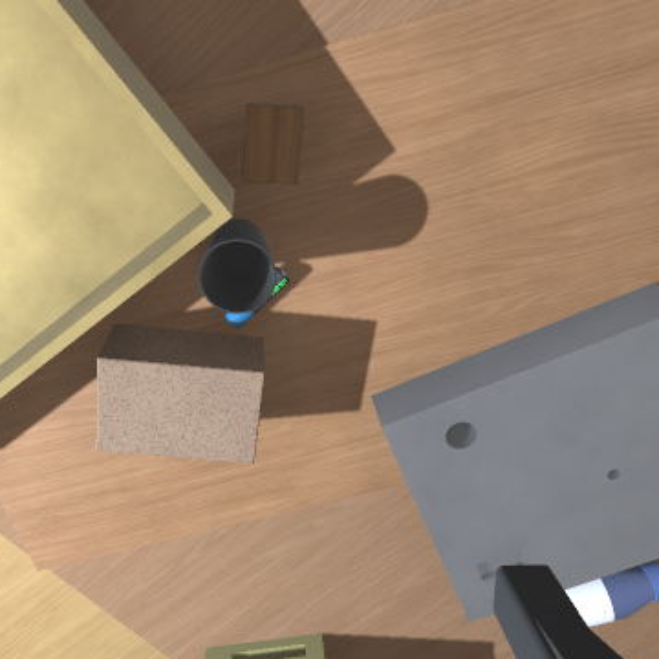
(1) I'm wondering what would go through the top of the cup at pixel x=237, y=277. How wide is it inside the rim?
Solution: 0.043 metres
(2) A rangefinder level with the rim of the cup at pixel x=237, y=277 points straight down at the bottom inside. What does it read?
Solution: 0.065 metres
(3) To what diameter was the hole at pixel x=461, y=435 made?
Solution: 0.022 metres
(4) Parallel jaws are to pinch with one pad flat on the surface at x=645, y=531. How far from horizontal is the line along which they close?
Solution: 90 degrees
